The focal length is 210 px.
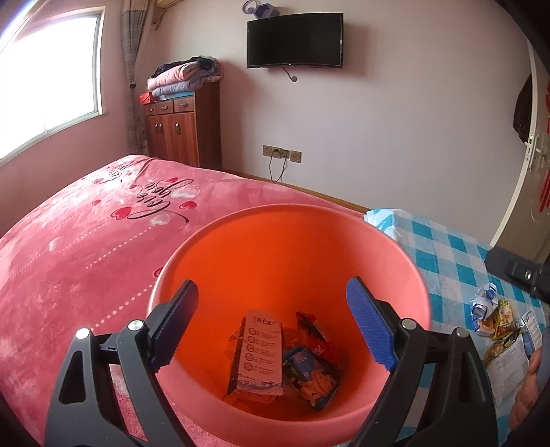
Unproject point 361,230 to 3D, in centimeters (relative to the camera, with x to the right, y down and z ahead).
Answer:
(9.2, 0.6, 20.3)

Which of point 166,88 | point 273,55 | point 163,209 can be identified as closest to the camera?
point 163,209

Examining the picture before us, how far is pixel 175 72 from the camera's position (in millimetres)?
1191

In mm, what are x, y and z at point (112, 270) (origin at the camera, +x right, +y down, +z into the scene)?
(-394, 113, 405)

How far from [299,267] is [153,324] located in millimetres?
203

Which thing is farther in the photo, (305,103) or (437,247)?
(305,103)

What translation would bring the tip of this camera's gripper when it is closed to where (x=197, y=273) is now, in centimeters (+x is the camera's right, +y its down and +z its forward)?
(-6.8, 1.0, 5.0)

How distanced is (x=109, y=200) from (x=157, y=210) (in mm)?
318

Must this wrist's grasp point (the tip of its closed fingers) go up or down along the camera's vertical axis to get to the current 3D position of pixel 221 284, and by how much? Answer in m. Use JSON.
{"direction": "down", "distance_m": 0.030}

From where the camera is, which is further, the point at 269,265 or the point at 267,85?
the point at 267,85

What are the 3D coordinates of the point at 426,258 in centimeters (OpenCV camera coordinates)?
(30.4, 6.8, 33.2)

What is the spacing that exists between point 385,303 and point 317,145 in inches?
59.99

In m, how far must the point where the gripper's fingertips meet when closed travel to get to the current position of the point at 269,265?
0.121

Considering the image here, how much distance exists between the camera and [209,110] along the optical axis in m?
1.582

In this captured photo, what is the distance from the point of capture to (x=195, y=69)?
1.213 m

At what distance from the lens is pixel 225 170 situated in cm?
203.2

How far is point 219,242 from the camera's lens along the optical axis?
0.671ft

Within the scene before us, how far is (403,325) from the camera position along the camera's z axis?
0.064m

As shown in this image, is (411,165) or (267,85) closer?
(411,165)

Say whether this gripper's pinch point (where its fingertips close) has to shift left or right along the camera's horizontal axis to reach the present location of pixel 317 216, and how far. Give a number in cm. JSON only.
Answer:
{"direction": "right", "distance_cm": 5.0}

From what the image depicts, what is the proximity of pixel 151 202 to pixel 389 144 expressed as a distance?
4.548 ft

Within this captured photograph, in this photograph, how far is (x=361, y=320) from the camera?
0.088 m

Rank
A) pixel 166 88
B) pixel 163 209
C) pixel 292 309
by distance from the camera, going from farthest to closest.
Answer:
pixel 166 88, pixel 163 209, pixel 292 309

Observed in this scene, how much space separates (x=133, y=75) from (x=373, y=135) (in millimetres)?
2446

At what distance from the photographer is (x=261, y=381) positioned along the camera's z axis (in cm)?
18.4

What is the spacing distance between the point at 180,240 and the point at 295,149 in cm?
128.4

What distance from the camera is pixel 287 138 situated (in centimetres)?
153.4
